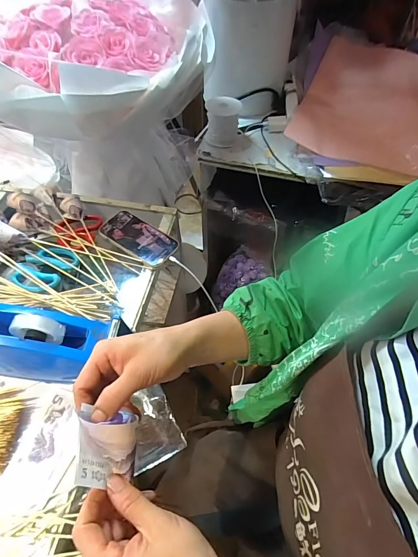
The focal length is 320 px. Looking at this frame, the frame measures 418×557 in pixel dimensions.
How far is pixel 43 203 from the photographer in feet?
2.03

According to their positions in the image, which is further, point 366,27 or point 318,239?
point 366,27

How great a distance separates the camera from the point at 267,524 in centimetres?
40.6

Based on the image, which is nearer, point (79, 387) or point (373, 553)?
point (373, 553)

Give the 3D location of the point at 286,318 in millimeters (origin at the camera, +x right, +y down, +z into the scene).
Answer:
(91, 47, 380)

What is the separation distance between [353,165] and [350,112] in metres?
0.25

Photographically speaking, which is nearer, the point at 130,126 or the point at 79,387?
the point at 79,387

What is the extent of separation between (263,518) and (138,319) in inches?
12.84

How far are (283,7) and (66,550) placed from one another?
1.08 m

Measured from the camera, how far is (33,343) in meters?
0.40

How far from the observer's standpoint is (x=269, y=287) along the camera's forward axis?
1.339 ft

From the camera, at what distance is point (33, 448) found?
1.331 ft

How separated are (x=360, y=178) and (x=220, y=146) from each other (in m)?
0.34

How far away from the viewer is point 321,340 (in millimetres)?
291

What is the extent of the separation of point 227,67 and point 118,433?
2.987ft

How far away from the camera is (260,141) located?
0.86 m

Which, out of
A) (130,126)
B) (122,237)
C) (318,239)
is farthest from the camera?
(130,126)

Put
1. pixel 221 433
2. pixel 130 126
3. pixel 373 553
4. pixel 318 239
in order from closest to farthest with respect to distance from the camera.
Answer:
pixel 373 553
pixel 318 239
pixel 221 433
pixel 130 126

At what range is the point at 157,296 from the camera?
0.73 m

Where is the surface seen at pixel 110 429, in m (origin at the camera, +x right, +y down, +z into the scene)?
(-0.080, 0.124, 0.265)

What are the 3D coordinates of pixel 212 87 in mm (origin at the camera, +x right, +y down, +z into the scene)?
(10, -537, 916)

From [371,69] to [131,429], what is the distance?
3.812ft

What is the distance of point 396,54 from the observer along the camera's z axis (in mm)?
985
